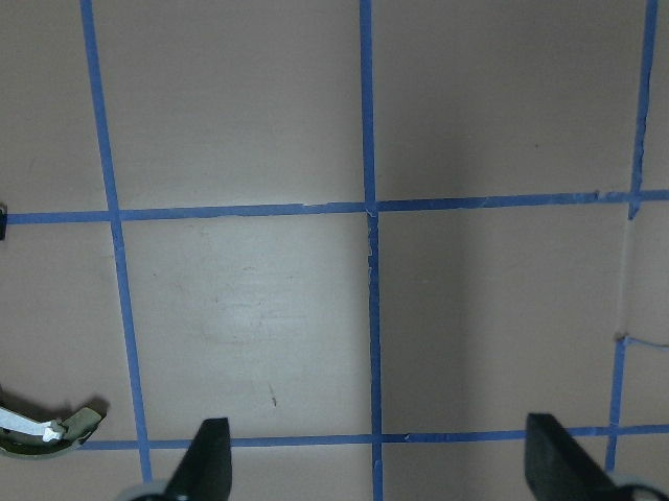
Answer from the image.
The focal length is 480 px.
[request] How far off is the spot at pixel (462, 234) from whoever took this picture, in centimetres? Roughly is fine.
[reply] 45
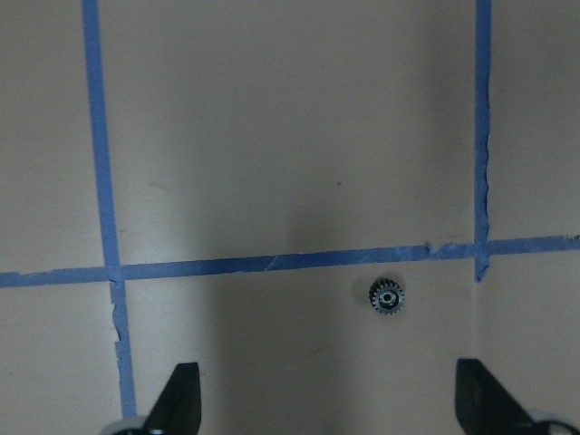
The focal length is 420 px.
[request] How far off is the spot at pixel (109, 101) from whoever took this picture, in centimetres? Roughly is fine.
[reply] 25
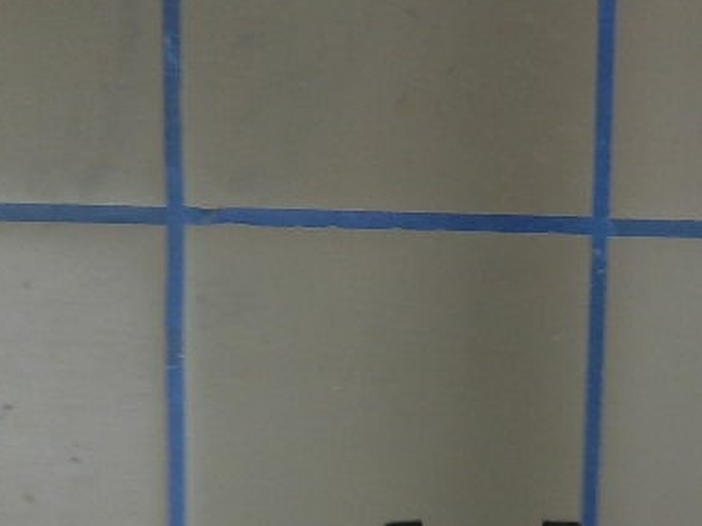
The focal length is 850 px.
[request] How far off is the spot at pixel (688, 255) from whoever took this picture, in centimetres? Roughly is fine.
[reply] 47
